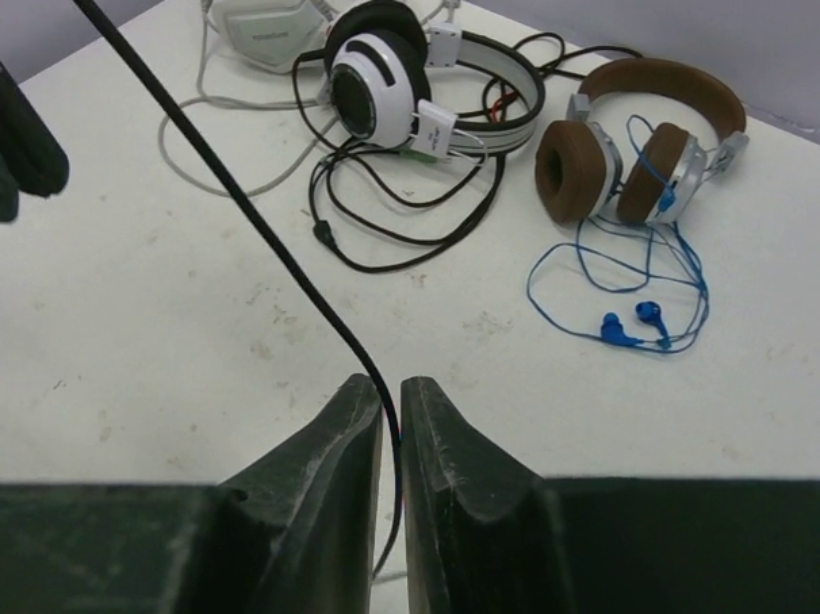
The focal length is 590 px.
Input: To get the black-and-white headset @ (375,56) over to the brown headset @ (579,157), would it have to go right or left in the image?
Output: right
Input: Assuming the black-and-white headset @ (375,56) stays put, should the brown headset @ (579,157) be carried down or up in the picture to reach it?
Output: up
